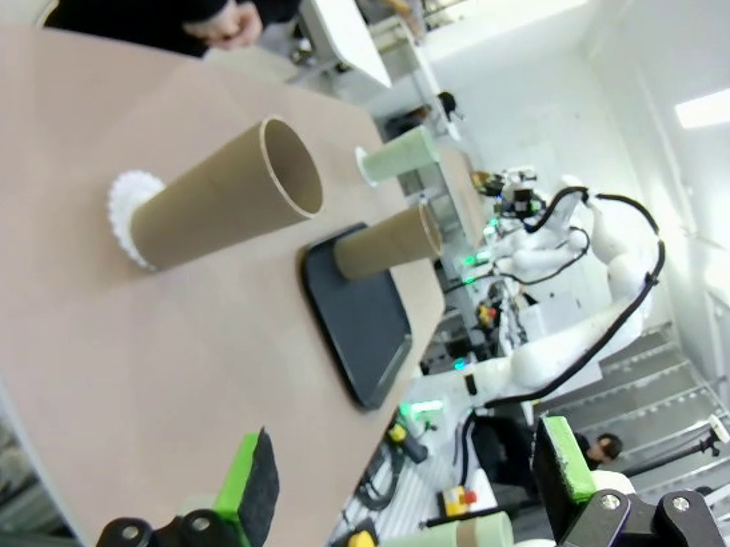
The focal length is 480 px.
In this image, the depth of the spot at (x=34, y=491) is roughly 3 feet.
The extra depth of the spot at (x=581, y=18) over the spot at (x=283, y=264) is 11 feet.
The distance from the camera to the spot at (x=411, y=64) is 12 feet.
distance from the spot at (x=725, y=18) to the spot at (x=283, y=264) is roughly 10 feet
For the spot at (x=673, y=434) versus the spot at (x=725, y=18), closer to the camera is the spot at (x=725, y=18).
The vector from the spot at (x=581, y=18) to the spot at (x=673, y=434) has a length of 13 feet.
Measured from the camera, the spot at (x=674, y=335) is 16 feet away.
